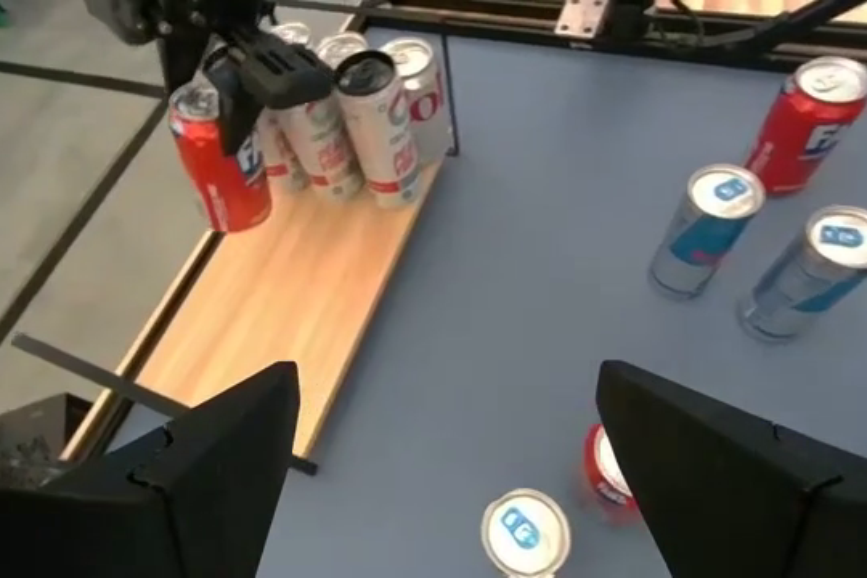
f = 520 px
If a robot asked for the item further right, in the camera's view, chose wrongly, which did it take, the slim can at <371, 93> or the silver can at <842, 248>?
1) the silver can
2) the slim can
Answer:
2
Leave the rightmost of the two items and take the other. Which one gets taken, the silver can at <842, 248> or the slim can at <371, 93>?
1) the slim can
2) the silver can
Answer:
1
